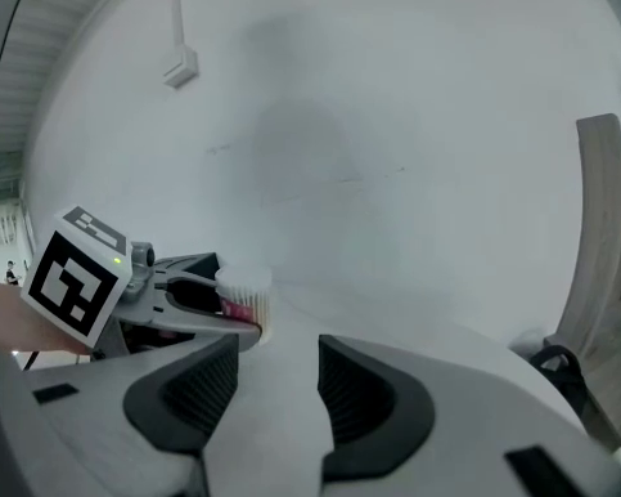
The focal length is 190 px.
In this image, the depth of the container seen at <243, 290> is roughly 16.4 centimetres.
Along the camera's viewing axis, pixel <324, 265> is 42.2 centimetres out.
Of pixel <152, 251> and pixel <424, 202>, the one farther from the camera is pixel <424, 202>.
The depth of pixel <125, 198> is 46.5 centimetres.
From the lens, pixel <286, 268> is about 43.8 centimetres away.
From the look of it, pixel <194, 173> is 40.5 centimetres from the camera.
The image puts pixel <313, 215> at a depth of 39.6 centimetres.
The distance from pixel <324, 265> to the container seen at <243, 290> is 27.3 centimetres.
